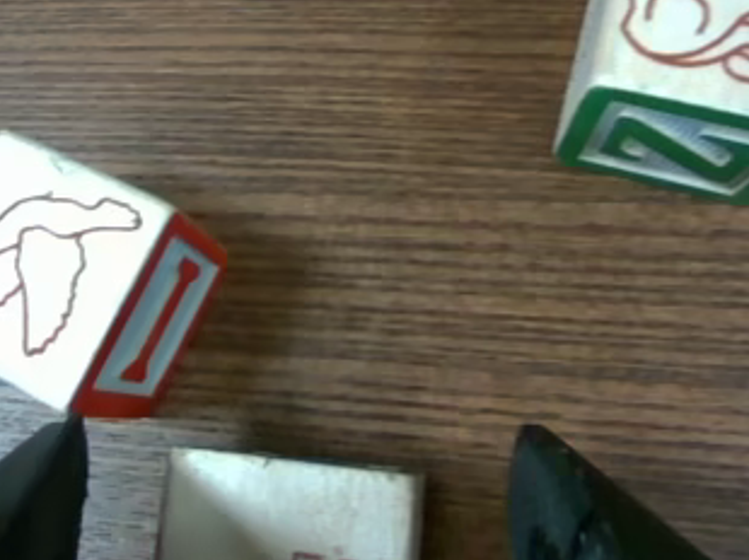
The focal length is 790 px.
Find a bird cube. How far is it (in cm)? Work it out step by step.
Location: (54, 273)
Endpoints: (12, 381), (114, 178)
Span in the image = √((114 − 12)² + (381 − 178)²) = 227 px
Physical span ≈ 2.9 cm
Depth = focal length × physical span / span in the image = 790 × 2.9 / 227 = 10.1 cm
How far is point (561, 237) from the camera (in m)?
0.12
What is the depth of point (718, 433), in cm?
11.0
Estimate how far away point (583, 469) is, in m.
0.08
